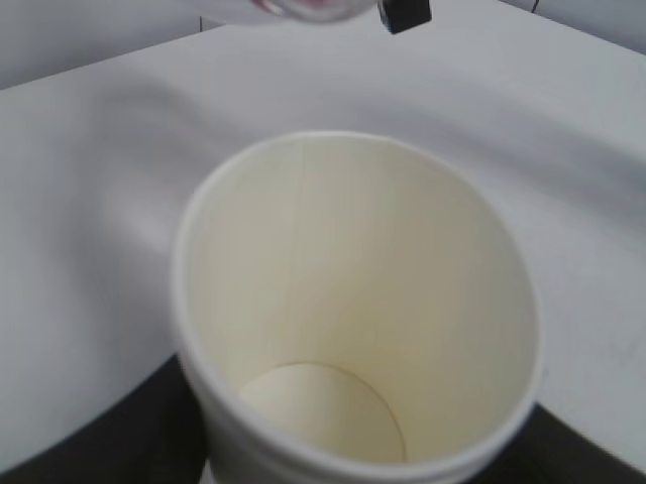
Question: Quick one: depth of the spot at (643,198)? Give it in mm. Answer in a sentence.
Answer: That's 354 mm.

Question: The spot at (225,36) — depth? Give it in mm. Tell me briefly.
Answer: 448 mm from the camera.

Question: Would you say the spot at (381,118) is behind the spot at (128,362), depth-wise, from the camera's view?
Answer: Yep.

